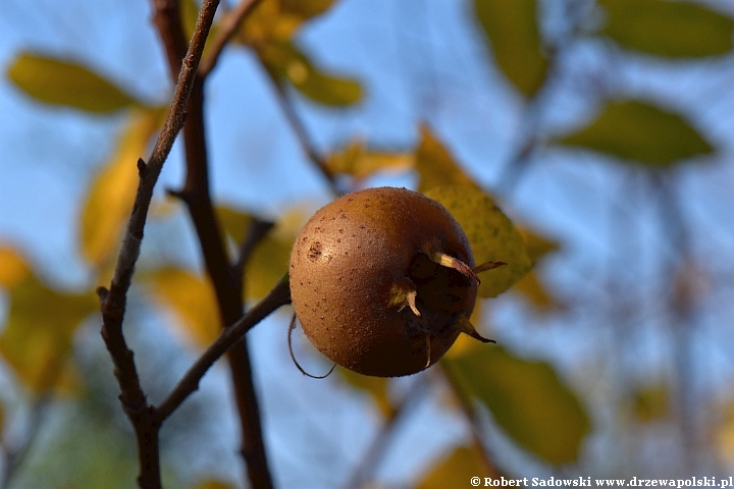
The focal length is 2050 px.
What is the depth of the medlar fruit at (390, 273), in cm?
31.3
